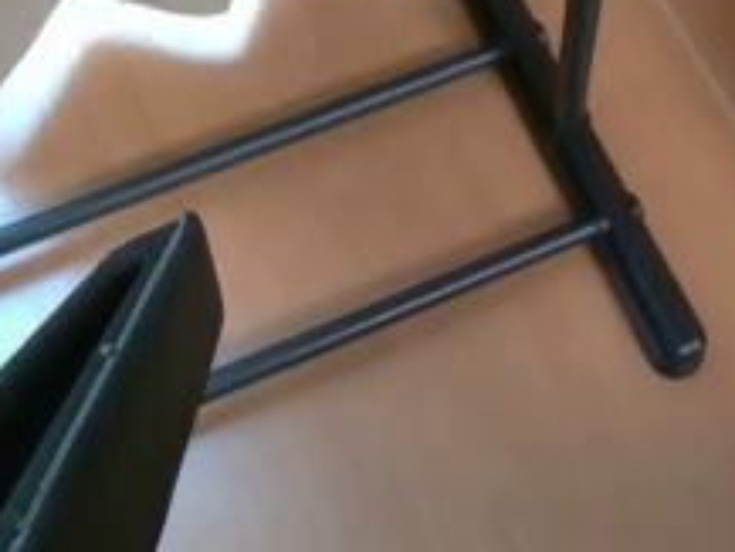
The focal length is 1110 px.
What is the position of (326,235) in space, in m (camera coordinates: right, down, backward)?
(-0.027, -0.031, -0.867)

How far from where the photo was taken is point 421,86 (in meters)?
0.891

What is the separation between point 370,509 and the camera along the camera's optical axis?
0.784 m

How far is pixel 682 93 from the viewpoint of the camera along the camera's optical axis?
888mm

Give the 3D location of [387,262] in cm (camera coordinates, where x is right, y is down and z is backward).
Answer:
(1.8, -1.0, -85.3)

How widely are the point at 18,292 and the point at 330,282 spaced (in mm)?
229

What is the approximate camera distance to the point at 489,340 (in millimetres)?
824

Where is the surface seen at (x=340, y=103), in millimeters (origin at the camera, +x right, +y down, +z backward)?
(-18, -136, -894)

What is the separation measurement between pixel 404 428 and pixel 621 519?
167 mm

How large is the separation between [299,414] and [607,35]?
1.317 feet

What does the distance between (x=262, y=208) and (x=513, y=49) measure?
233 millimetres

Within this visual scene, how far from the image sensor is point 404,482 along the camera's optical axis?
0.789 metres

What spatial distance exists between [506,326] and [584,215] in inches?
4.12

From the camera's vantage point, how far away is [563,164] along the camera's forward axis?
0.851m

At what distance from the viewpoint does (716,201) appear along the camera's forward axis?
2.782 ft

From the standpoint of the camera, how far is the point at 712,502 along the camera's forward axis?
0.758m

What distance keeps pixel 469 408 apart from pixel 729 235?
0.244 metres

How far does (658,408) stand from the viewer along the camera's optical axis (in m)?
0.789
